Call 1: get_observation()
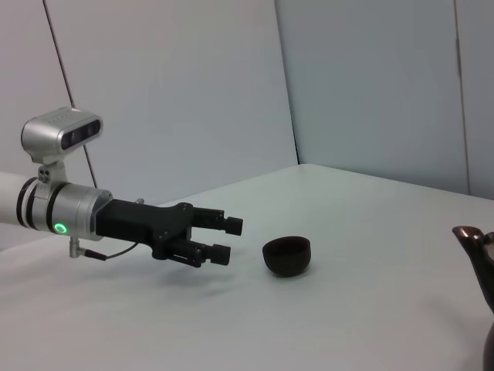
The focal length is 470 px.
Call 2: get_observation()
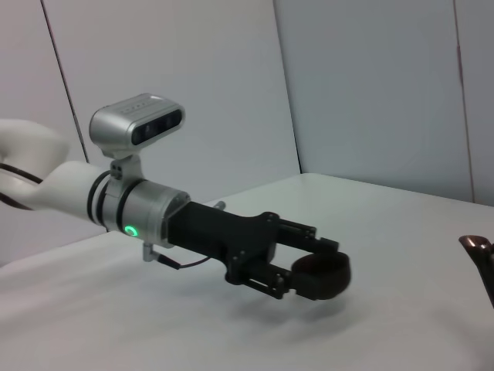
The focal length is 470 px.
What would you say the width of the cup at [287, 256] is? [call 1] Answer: About 4.9 centimeters.
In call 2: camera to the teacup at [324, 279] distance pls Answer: I'd say 38.0 centimeters.
